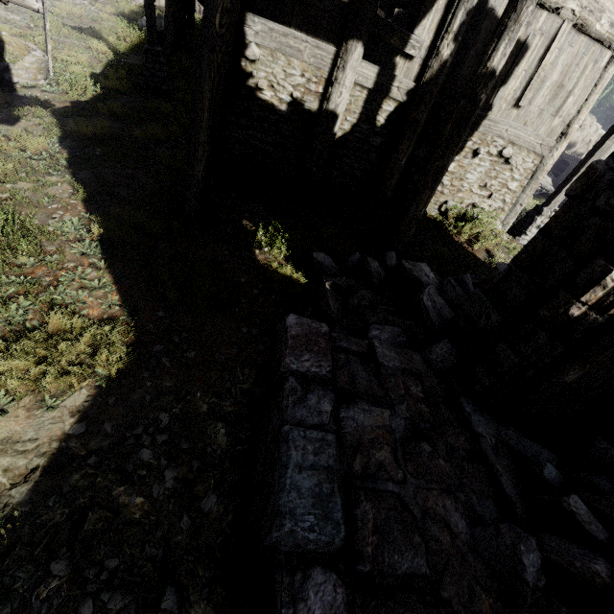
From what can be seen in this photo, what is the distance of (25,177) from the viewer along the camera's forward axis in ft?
18.8

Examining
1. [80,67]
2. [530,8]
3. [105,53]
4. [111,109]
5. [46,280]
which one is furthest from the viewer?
[105,53]

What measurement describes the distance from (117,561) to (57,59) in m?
15.2

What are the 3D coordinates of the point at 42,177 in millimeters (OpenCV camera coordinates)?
(-5112, -2496, 5938)

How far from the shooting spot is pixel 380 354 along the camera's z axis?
3824mm

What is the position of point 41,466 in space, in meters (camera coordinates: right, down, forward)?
(-2.45, 1.47, 2.83)

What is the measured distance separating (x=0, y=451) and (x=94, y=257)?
2855mm

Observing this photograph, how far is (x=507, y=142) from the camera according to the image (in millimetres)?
8633

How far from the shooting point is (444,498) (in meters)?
2.69

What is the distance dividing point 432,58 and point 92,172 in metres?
7.78

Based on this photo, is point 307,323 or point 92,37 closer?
point 307,323

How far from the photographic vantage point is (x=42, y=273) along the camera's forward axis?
14.3 ft

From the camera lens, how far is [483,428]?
3.42 metres

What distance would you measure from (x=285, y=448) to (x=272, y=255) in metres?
4.26

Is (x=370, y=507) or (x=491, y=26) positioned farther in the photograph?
(x=491, y=26)

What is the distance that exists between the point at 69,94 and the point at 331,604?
1289 centimetres

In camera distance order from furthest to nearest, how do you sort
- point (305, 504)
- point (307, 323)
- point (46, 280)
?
point (46, 280) → point (307, 323) → point (305, 504)

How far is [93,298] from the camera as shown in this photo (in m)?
4.30

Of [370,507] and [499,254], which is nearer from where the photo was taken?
[370,507]

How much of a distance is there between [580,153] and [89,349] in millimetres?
38931

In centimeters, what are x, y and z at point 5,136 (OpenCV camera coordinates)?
(-672, -379, 684)

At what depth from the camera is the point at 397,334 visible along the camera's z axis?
4238 mm

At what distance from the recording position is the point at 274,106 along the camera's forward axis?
23.0 feet
